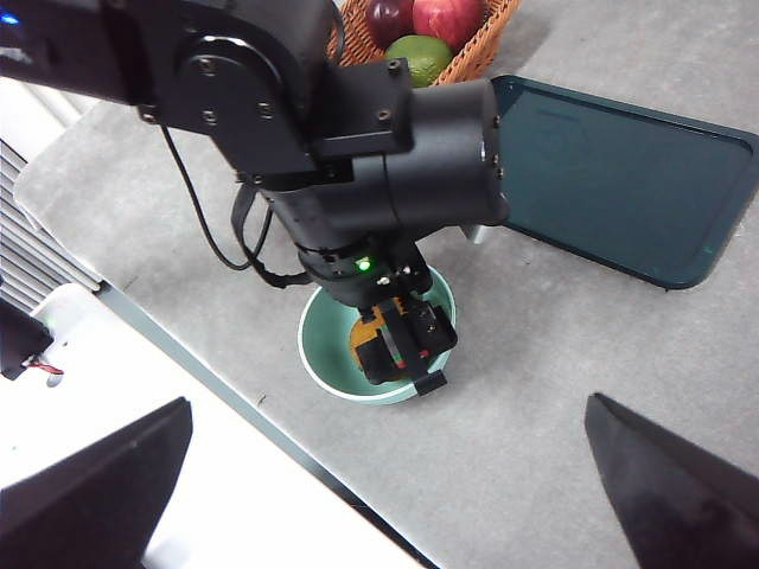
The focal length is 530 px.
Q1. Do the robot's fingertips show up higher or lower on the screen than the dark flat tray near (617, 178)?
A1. lower

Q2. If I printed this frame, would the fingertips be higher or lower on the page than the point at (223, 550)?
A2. higher

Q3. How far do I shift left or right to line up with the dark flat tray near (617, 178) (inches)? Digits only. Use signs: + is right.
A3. 7.7

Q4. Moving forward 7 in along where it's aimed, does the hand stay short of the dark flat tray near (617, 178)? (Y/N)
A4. Y

